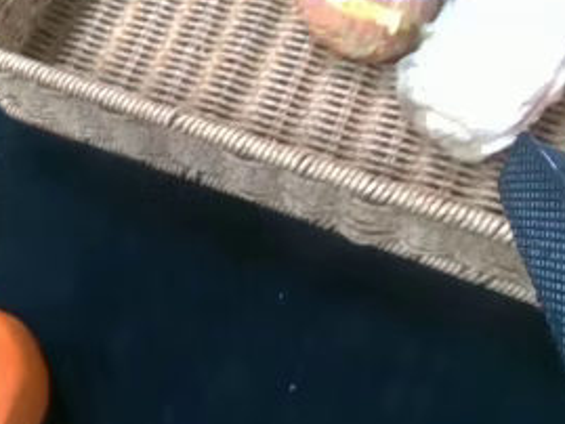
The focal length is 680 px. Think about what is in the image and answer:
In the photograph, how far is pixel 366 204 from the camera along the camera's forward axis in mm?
275

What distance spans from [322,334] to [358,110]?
0.367 feet

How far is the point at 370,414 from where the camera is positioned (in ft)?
0.968

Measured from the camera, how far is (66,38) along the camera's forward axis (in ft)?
1.193

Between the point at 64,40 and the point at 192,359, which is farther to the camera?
the point at 64,40

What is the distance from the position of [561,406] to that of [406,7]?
0.593 ft

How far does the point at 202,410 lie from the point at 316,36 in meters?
0.181

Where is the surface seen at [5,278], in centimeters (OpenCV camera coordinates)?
(-13.6, 3.3, 32.4)

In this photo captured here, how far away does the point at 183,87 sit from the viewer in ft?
1.145

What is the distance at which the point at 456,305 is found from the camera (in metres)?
0.312

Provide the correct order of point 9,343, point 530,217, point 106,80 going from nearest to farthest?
point 530,217
point 9,343
point 106,80

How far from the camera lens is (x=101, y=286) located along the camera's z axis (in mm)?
320

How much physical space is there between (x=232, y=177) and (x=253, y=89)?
57mm

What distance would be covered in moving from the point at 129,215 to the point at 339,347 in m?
0.119

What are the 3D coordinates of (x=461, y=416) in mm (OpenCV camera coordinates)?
(72, 84, 294)

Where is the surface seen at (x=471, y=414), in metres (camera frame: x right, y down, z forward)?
(0.077, 0.083, 0.294)

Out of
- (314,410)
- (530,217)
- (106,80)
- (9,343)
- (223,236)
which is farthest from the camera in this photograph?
(106,80)

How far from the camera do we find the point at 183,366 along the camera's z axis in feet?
1.003

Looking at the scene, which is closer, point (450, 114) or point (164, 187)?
point (450, 114)

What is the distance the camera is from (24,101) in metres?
0.330

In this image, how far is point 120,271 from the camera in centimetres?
32.2

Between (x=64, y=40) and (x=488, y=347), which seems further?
(x=64, y=40)

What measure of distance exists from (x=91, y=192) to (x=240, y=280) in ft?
0.294
